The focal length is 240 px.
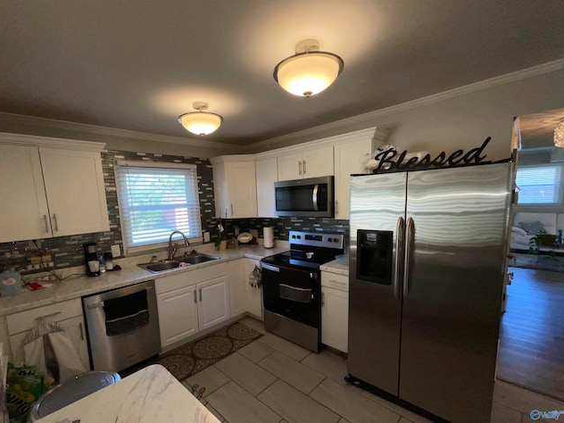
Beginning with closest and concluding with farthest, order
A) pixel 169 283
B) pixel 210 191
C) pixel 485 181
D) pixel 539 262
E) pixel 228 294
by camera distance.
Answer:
pixel 485 181 → pixel 169 283 → pixel 228 294 → pixel 210 191 → pixel 539 262

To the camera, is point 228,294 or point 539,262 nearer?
point 228,294

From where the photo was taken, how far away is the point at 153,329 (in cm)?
237

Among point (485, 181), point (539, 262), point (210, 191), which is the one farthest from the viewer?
point (539, 262)

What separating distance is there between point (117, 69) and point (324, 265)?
2.23 meters

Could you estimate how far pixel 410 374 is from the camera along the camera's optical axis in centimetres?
173

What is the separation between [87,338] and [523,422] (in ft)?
11.1

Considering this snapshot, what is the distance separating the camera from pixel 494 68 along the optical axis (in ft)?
5.45

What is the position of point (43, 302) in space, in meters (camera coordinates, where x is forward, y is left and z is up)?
(1.80, 1.83, -0.69)

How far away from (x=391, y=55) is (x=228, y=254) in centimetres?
266

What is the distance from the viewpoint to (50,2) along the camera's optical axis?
3.18 ft

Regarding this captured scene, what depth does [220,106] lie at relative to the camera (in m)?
2.19

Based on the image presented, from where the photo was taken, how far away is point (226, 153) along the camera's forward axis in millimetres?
3770

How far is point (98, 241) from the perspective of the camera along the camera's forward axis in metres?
2.57

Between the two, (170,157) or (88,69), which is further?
(170,157)

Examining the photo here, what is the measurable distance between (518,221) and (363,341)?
23.1 feet

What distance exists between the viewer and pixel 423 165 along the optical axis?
182 centimetres

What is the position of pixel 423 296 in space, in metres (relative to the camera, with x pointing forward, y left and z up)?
(1.65, -0.98, -0.59)

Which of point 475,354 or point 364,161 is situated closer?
point 475,354

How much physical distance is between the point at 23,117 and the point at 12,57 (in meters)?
1.19

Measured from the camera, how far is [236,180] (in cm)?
335

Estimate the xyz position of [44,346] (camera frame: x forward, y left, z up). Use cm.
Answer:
(178, 180, -102)

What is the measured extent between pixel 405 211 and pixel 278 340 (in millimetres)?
2003
